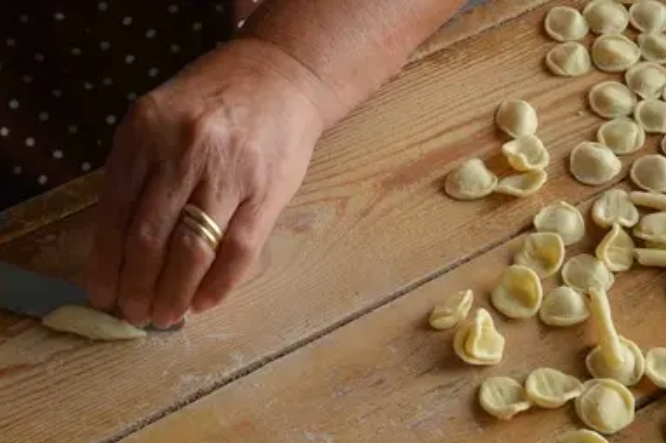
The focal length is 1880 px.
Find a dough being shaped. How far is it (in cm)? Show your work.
Location: (91, 323)
Opposite edges: (44, 317), (143, 334)
Apparent span = √((143 - 44)² + (334 - 317)²) = 100 px
Physical span ≈ 5.0 cm
Distance = focal length × physical span / apparent span = 1880 × 5.0 / 100 = 94.0 cm
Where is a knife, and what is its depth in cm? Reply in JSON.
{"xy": [37, 292], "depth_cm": 94.0}
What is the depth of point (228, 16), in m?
1.047
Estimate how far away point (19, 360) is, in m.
0.927
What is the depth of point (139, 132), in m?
0.919
